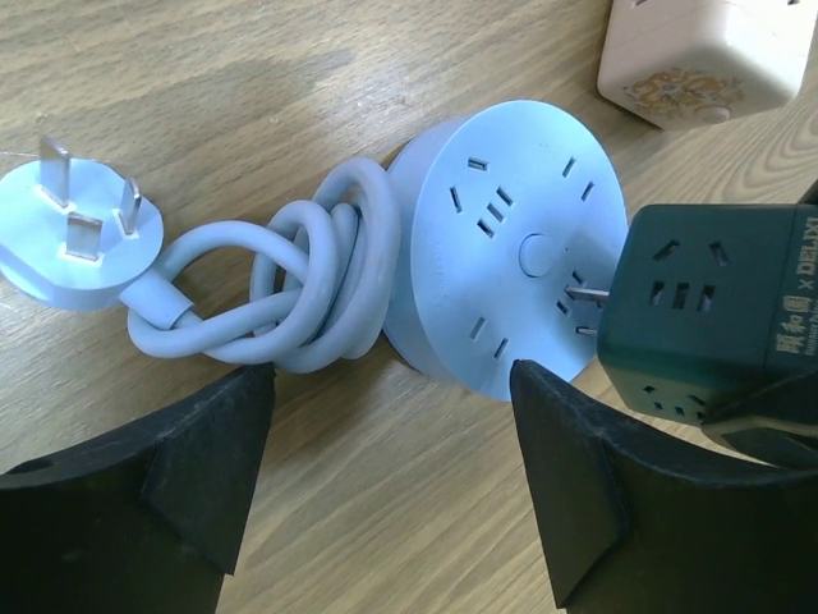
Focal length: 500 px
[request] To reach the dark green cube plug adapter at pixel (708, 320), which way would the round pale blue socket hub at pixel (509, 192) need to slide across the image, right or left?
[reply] right
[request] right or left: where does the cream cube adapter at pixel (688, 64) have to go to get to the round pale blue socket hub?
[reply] left
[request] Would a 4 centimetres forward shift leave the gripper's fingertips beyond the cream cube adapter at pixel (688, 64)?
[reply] no
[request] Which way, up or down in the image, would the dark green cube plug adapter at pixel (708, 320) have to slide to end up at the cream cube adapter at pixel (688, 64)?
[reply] up
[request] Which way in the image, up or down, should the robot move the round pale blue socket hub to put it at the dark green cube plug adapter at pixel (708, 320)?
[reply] down
